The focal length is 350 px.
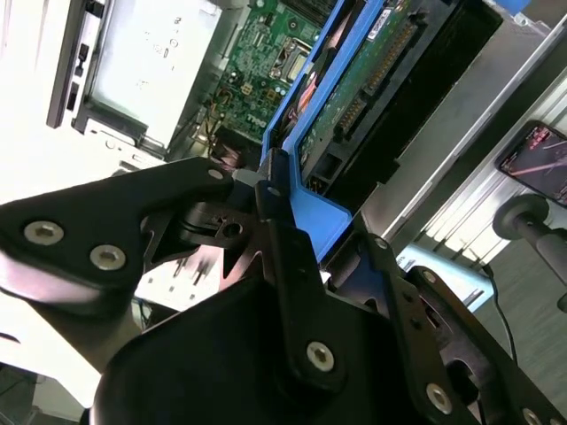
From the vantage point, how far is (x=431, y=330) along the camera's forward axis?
88 mm

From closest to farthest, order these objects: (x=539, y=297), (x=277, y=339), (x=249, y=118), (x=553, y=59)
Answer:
(x=277, y=339), (x=553, y=59), (x=249, y=118), (x=539, y=297)

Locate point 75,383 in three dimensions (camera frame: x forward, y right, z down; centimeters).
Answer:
(6.7, -4.0, 3.3)

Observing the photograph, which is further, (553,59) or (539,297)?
(539,297)

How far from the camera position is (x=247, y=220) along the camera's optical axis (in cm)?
10.9

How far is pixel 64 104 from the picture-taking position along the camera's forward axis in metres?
0.300

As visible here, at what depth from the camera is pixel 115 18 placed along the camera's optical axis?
274 mm

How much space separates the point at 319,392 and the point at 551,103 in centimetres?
55.5

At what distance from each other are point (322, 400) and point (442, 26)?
0.368 feet

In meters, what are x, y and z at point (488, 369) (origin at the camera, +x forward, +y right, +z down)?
(0.092, 0.055, 0.042)

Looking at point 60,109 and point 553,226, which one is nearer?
point 60,109

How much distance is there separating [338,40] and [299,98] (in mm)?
43

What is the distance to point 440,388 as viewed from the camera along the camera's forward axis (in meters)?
0.072

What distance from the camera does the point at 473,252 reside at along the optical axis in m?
0.583

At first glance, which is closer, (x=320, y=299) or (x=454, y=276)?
(x=320, y=299)

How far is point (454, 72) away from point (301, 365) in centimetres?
10.5

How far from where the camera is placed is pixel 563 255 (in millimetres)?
471

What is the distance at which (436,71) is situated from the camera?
115 mm

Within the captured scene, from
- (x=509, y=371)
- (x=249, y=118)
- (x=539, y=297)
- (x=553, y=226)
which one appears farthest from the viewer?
(x=539, y=297)

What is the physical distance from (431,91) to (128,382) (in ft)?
0.390

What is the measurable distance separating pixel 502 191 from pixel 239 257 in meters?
0.540

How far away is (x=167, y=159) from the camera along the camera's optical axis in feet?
1.110

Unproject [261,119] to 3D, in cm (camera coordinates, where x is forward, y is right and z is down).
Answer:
(45.7, -2.7, -11.9)
